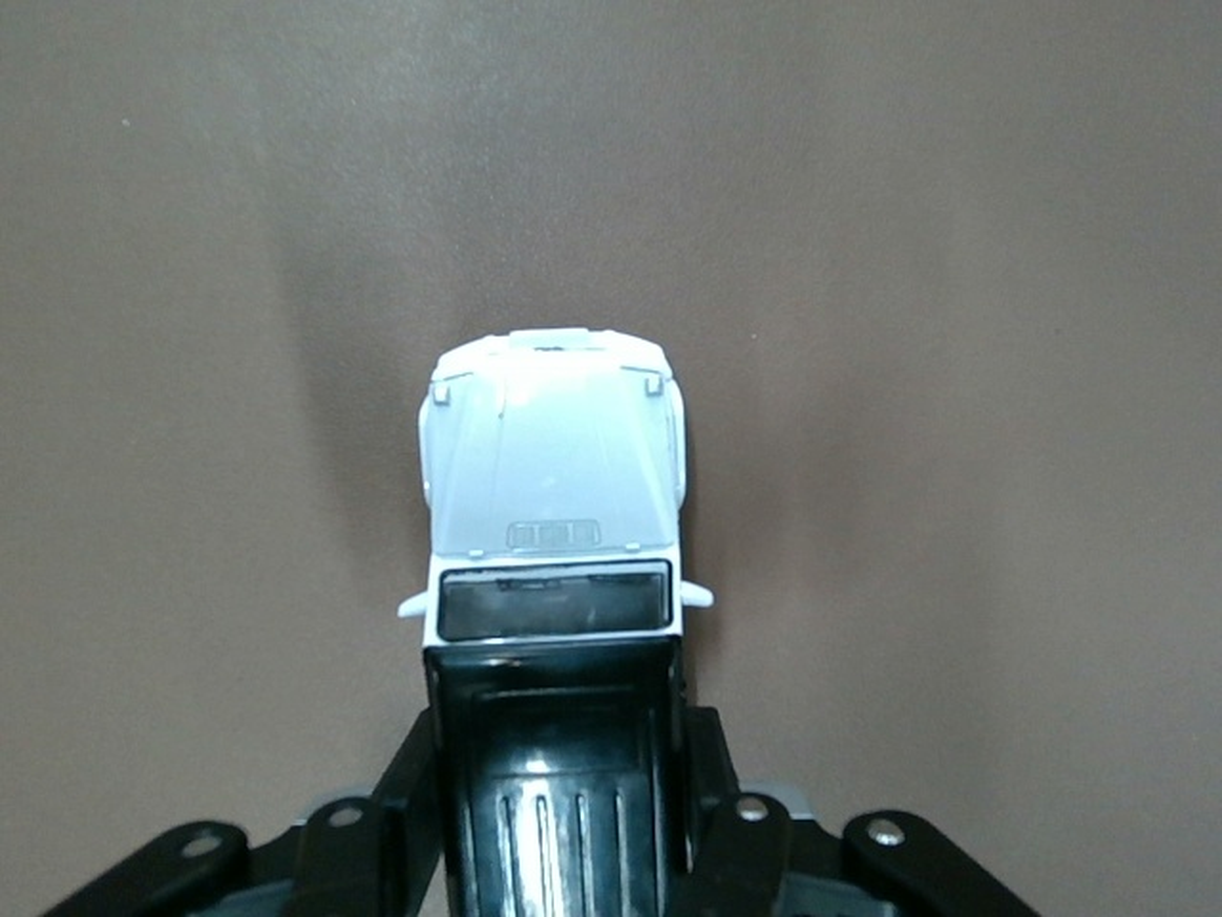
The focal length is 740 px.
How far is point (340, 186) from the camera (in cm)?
15.6
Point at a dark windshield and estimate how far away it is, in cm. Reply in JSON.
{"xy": [608, 597], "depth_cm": 12.8}
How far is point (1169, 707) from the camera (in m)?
0.183
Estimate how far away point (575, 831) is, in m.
0.124
